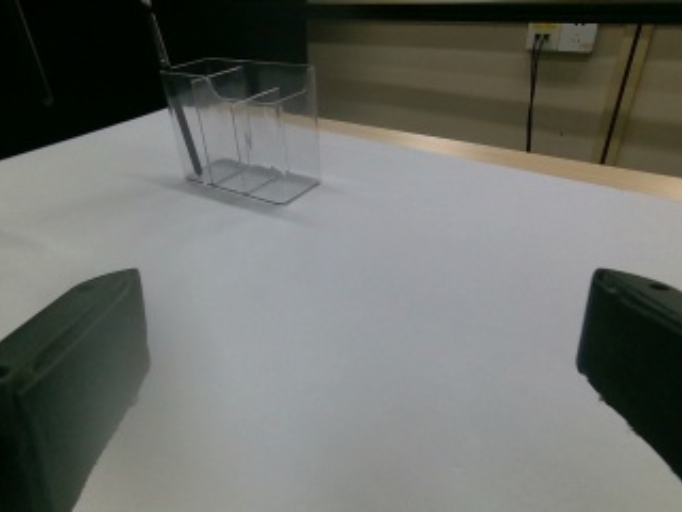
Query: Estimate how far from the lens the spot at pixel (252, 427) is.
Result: 20.2 centimetres
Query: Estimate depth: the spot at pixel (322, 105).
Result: 178.3 centimetres
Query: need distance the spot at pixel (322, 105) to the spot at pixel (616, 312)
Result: 180.3 centimetres
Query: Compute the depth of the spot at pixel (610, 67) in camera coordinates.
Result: 126.4 centimetres
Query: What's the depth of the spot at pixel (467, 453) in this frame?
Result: 18.9 centimetres
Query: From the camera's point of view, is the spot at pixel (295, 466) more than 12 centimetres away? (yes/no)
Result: yes
